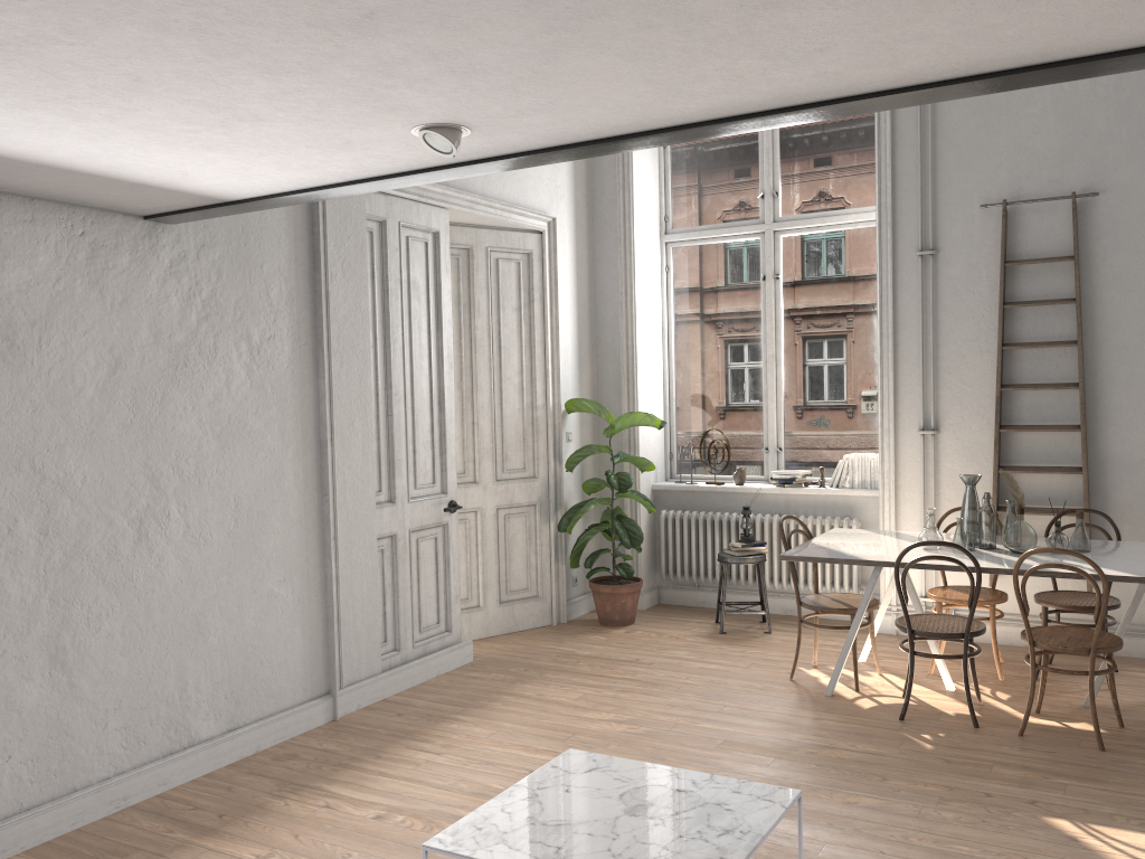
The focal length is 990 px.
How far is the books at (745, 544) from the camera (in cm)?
691.9
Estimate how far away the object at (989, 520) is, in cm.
531.3
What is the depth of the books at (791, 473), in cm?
730.5
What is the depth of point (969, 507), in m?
5.399
